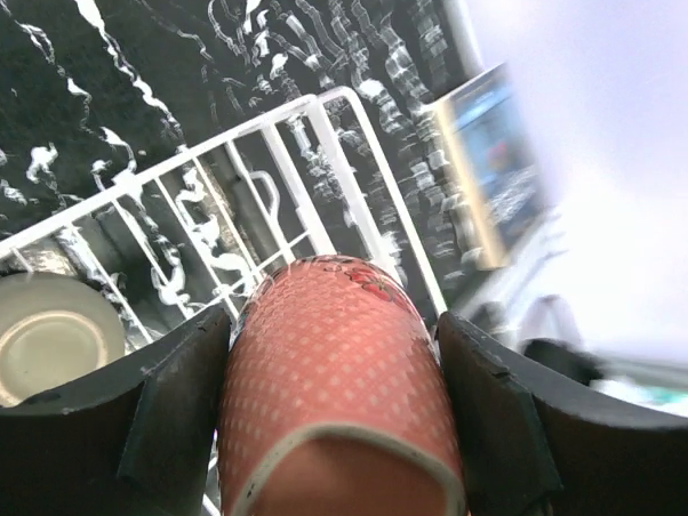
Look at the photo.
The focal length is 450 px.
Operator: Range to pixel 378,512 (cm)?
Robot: 9.1 cm.
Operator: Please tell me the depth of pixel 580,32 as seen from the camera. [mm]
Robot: 509 mm.
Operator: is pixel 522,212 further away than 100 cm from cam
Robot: Nope.
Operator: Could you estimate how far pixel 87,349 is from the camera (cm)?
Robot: 18.3 cm.
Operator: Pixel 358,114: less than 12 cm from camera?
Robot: Nope.
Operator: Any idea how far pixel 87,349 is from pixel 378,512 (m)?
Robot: 0.147 m.
